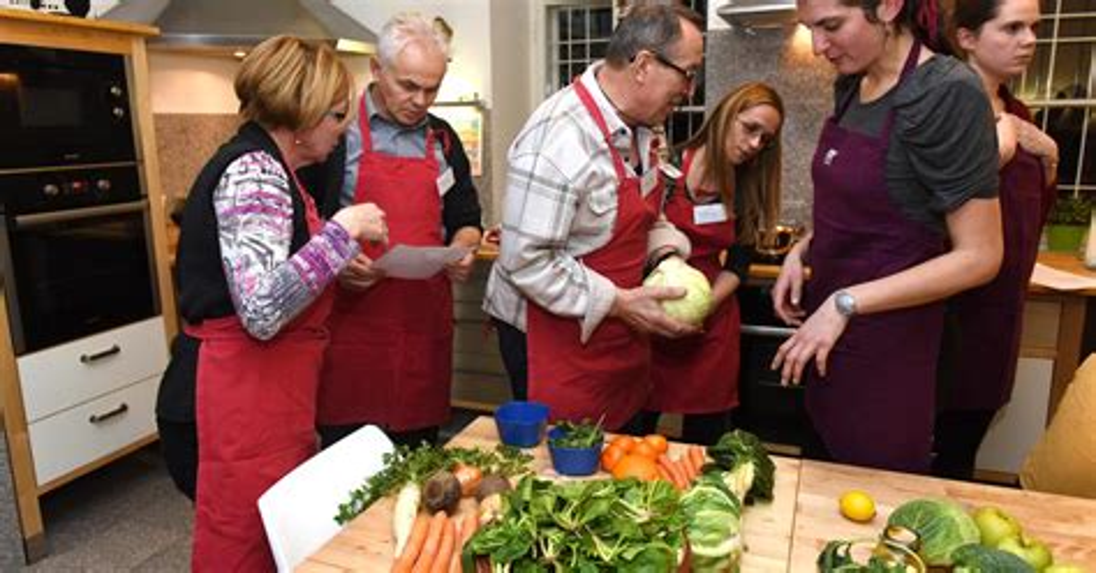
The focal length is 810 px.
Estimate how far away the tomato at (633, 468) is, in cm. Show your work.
Edges: (612, 470), (660, 473)
Real size ≈ 8.4 cm
Size in the image = √((660 - 612)² + (473 - 470)²) = 48 px
Depth = focal length × real size / size in the image = 810 × 8.4 / 48 = 141.8 cm
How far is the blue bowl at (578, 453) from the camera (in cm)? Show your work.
Edges: (547, 443), (603, 443)
Real size ≈ 9.9 cm
Size in the image = 603 - 547 = 56 px
Depth = focal length × real size / size in the image = 810 × 9.9 / 56 = 143.2 cm
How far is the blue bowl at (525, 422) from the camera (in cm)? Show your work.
Edges: (494, 417), (549, 417)
Real size ≈ 10.5 cm
Size in the image = 549 - 494 = 55 px
Depth = focal length × real size / size in the image = 810 × 10.5 / 55 = 154.6 cm
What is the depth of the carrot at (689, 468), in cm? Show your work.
Edges: (689, 450), (691, 484)
Real size ≈ 5.8 cm
Size in the image = √((691 - 689)² + (484 - 450)²) = 34 px
Depth = focal length × real size / size in the image = 810 × 5.8 / 34 = 138.2 cm
